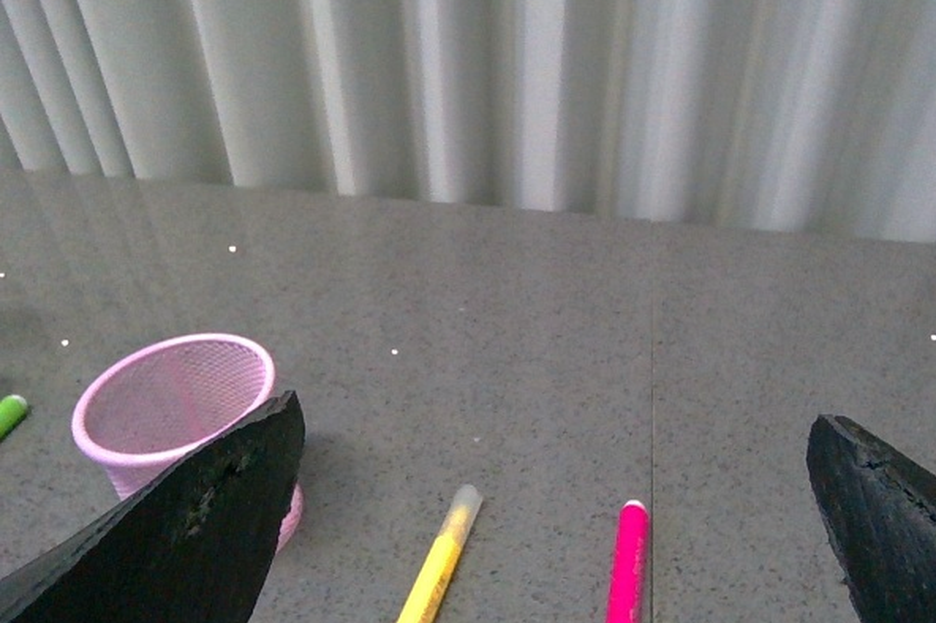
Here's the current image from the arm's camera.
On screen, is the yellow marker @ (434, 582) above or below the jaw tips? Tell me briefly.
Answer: The yellow marker @ (434, 582) appears below the jaw tips in the 2D image.
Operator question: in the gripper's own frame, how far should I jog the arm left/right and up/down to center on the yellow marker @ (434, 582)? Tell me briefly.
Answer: You'd move 43 millimetres left and 210 millimetres down.
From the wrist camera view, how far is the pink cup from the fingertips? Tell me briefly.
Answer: Approximately 305 millimetres.
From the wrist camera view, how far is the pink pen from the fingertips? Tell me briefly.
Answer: Approximately 269 millimetres.
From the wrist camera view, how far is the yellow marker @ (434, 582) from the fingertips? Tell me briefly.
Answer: Approximately 244 millimetres.
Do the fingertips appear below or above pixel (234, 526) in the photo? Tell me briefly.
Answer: The fingertips appear above pixel (234, 526) in the photo.
